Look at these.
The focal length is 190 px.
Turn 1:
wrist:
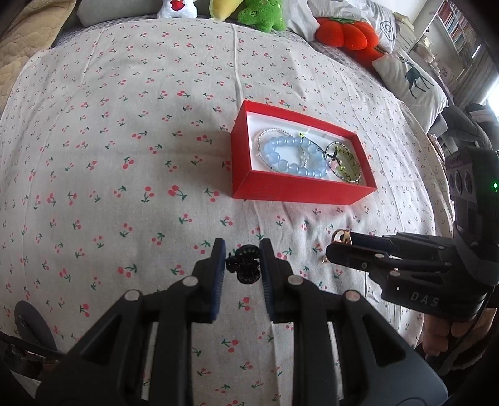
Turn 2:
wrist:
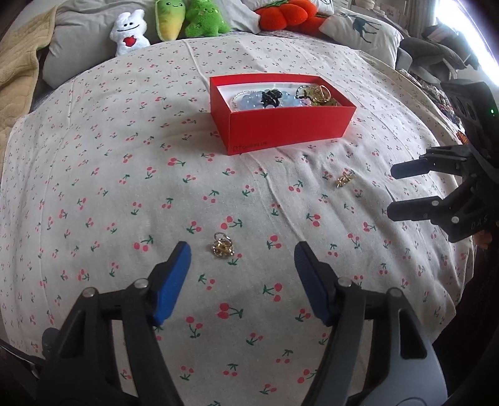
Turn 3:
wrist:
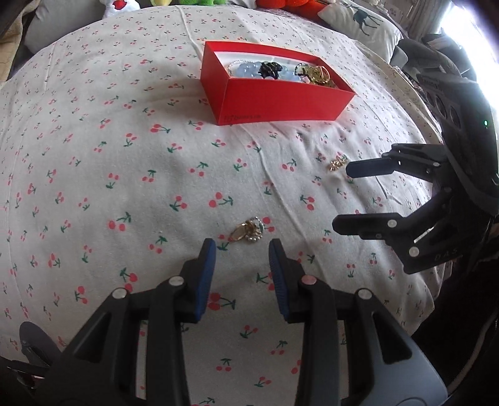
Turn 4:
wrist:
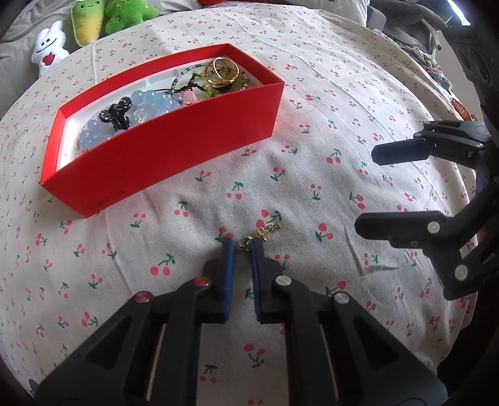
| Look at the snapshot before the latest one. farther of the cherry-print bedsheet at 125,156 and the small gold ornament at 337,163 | The small gold ornament |
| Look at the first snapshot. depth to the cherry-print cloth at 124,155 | 7 inches |
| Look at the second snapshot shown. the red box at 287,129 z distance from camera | 8 inches |
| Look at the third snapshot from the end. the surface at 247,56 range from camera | 14 inches |
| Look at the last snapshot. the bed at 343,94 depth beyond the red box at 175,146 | 3 inches |
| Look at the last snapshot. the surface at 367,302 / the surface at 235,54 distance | 9 inches |
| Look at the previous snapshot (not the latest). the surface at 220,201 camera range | 6 inches |
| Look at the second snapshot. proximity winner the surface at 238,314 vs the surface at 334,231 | The surface at 238,314 |
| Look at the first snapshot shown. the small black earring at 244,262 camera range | 5 inches |
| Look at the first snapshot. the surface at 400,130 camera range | 17 inches |
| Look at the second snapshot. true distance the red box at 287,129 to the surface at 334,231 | 5 inches |
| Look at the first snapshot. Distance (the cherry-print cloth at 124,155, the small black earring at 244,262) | 7 inches |
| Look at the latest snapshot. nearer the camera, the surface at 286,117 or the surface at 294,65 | The surface at 286,117 |
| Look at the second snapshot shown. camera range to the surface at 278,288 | 5 inches |
